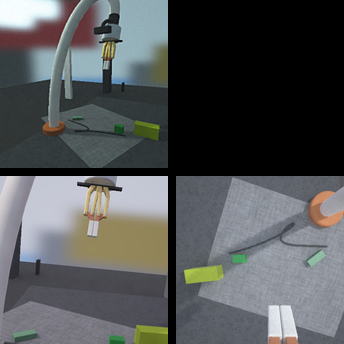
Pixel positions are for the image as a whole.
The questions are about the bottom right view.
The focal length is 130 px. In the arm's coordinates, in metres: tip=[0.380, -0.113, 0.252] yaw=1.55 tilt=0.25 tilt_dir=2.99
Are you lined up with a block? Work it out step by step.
Block: at (239, 258)
Going straight down, the gripper lands at: (269, 271)
Offset right in the image ≈ -0.078 m
Offset up in the image ≈ 0.038 m
Image right, in the arm's axes = (cos(yaw), sin(yaw)) = (cos(1.55), sin(1.55)) = (0.021, 1.000)
Image up, in the arm's axes = (-sin(yaw), cos(yaw)) = (-1.000, 0.021)
Move = offset right * image right + offset up * image up = -0.078 * (0.021, 1.000) + 0.038 * (-1.000, 0.021) = (-0.040, -0.077) m
New position = tip + move = (0.380, -0.113) + (-0.040, -0.077) = (0.340, -0.190) m
Length of the move = sqrt((-0.040)^2 + (-0.077)^2) = 0.087 m
Lined up (within 0.02 m)? 0.087 >= 0.02, so no
